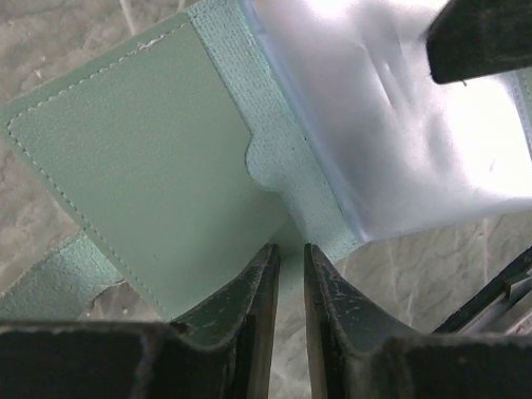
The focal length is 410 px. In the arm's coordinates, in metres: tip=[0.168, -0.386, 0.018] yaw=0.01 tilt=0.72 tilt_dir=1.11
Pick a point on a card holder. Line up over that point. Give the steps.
Card holder: pixel (157, 178)
Spot straight below the gripper: (290, 249)
Error right in the picture: about -0.045 m
Error up in the picture: about 0.030 m
Picture right, in the arm's axes = (cos(yaw), sin(yaw)) = (cos(0.01), sin(0.01)) = (1.000, 0.010)
Picture up, in the arm's axes = (-sin(yaw), cos(yaw)) = (-0.010, 1.000)
Move = error right * picture right + error up * picture up = -0.045 * (1.000, 0.010) + 0.030 * (-0.010, 1.000) = (-0.045, 0.030) m
Goal = tip + move = (0.168, -0.386) + (-0.045, 0.030) = (0.123, -0.356) m
Distance to move = sqrt((-0.045)^2 + 0.030^2) = 0.054 m
Lined up already (within 0.02 m)? 0.054 >= 0.02, so no
